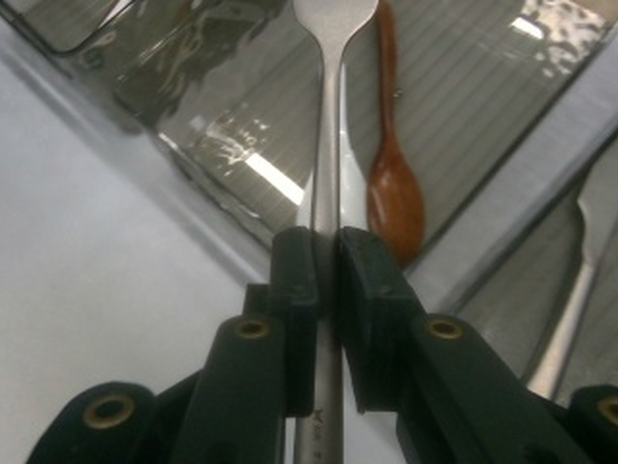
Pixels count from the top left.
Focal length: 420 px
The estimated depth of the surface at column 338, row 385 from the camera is 0.088 m.
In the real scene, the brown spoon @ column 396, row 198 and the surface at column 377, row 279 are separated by 0.153 m, point to point.
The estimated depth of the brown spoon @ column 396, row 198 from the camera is 0.217 m.
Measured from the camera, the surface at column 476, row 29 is 0.279 m away.
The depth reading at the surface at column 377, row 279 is 0.070 m.
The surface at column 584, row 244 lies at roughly 0.232 m from the camera.
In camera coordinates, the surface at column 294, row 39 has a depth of 0.280 m.
